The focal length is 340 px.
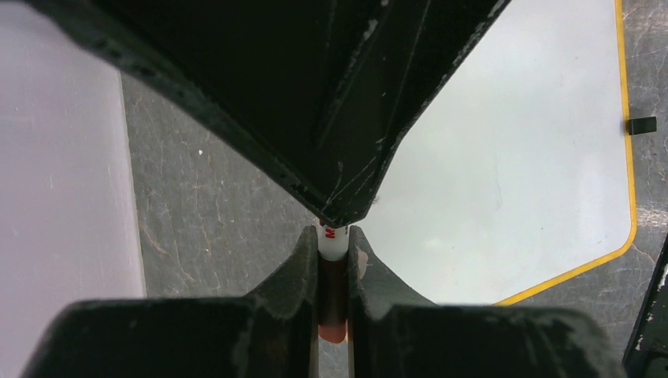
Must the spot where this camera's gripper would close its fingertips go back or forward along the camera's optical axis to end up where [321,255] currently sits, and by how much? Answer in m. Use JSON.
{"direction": "back", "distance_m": 0.039}

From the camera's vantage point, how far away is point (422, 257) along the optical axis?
0.780ft

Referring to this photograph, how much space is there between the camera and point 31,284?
0.483 meters

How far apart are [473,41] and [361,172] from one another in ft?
0.117

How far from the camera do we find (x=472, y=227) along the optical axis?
248 millimetres

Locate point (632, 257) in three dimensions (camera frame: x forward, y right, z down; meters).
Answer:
(0.329, 0.286, 0.066)

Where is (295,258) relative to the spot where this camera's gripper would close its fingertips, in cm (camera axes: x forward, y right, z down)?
(-4.5, -1.1, 0.3)

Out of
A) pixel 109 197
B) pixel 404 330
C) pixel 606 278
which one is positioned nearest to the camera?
pixel 404 330

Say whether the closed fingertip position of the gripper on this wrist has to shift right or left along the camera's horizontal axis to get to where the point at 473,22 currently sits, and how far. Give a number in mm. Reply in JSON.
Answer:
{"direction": "right", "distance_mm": 25}

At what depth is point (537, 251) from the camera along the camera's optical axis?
0.269m

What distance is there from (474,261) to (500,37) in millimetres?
163

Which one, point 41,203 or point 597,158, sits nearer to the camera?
point 597,158

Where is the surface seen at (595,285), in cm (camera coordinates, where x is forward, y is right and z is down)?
(34.7, 26.4, 9.8)

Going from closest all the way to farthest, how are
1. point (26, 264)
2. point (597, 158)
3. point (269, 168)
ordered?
point (269, 168) → point (597, 158) → point (26, 264)

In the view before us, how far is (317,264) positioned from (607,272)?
370 millimetres

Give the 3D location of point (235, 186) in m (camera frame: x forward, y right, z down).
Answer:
(0.487, -0.149, -0.006)

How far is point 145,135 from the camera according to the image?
530 millimetres

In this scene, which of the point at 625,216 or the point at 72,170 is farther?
the point at 72,170

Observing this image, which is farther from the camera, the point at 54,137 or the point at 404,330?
the point at 54,137

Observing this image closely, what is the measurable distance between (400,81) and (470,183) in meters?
0.193

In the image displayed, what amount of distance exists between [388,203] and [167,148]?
422mm

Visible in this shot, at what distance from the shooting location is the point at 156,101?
0.504m

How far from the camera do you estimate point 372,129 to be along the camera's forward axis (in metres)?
0.074

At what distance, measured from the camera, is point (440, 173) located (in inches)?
9.28

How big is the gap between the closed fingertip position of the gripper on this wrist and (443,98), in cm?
13.6

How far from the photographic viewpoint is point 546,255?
0.272m

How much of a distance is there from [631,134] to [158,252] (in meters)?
0.651
